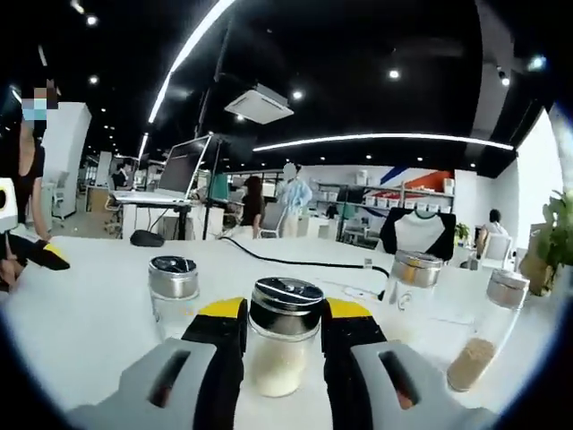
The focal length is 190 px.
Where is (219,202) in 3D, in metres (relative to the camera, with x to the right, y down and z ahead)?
(-0.615, -0.125, 1.733)

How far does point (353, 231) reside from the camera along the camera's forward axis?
4.230 meters

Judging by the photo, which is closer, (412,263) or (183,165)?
(412,263)

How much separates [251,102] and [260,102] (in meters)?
0.169

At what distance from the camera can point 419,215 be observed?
857mm

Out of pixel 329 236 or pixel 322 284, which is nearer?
pixel 322 284

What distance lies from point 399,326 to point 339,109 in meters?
3.856

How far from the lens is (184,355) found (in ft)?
0.155

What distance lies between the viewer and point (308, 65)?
2.122 meters

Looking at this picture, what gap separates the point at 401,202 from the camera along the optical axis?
395.9cm

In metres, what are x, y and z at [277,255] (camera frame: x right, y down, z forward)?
(-0.022, 0.121, 0.558)

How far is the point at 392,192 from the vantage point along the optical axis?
14.232ft

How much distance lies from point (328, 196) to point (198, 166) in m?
5.244

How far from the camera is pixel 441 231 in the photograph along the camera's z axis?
69.2cm

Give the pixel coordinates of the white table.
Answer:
[89, 323]

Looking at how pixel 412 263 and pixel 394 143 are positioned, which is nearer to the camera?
pixel 412 263

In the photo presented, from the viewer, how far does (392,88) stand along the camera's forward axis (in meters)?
2.073

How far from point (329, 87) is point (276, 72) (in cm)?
91.1
